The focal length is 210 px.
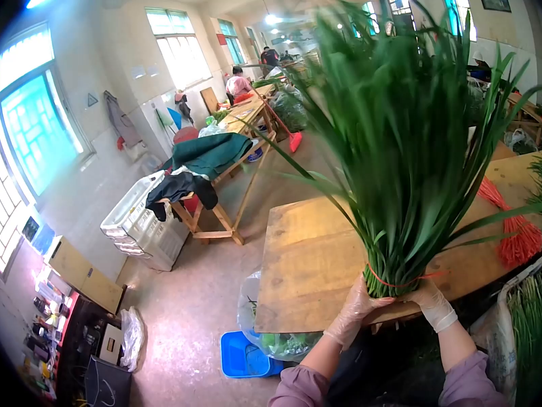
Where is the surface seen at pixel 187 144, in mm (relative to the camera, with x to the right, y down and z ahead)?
(-565, -393, 1287)

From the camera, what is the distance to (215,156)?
130.6cm

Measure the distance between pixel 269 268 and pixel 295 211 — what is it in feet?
0.721

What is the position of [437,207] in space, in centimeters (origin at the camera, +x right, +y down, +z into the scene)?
(17.5, 0.6, 16.9)

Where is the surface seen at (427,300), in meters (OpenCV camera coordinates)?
(0.318, 0.204, 0.304)

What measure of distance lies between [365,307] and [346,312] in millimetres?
41

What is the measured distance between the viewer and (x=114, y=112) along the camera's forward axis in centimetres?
170.9

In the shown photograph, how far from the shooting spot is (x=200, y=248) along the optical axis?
160.9 centimetres

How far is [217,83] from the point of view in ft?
13.670

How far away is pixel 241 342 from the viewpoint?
3.011 ft

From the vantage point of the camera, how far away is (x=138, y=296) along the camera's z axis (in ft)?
4.688

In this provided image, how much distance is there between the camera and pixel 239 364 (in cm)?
80.3

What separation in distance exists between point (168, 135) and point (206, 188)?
179.6 cm

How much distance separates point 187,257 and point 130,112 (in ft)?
6.331

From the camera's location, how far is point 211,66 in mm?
4018

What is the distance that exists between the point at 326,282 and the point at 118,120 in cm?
256.0

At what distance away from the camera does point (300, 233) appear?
0.631 metres
